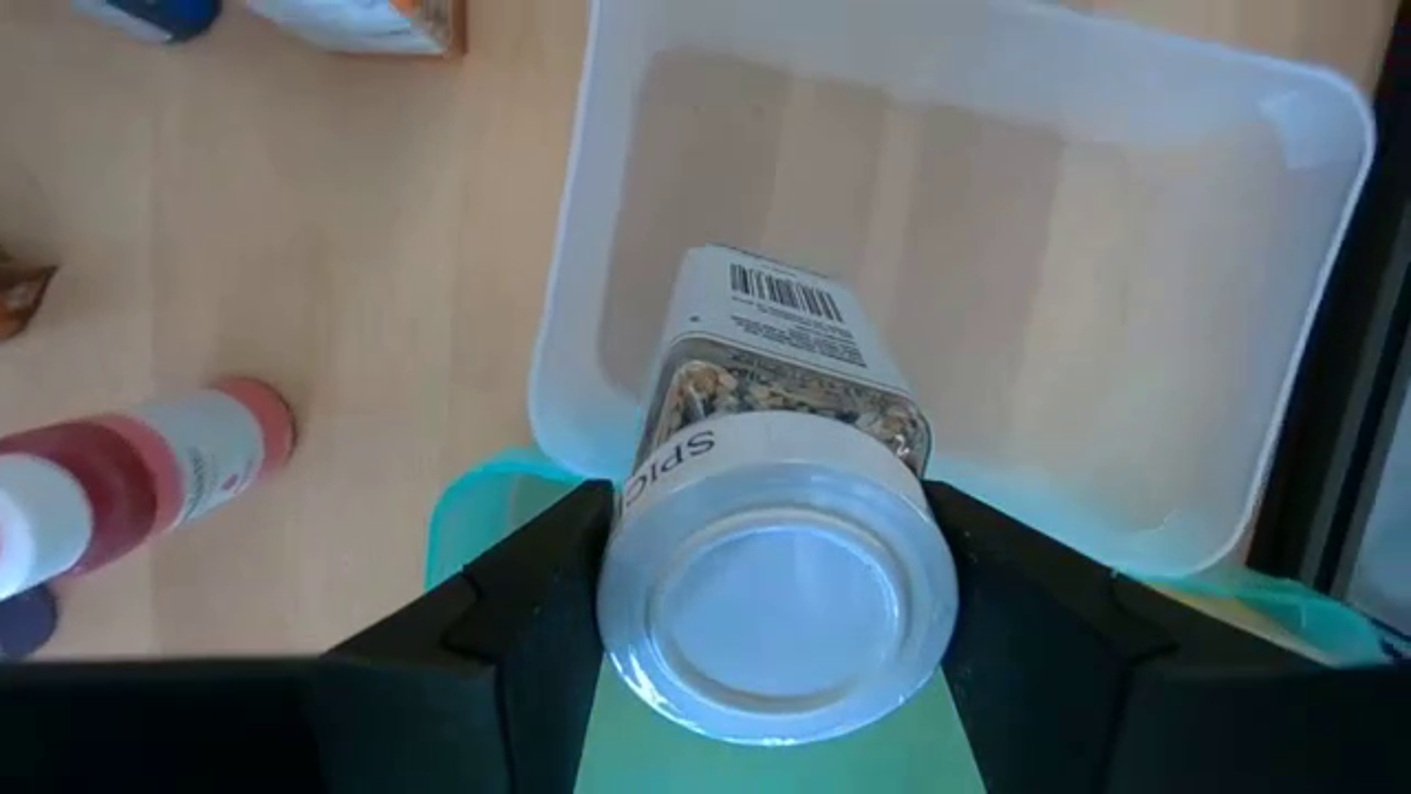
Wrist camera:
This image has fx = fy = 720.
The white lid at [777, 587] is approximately 4.2cm in width.
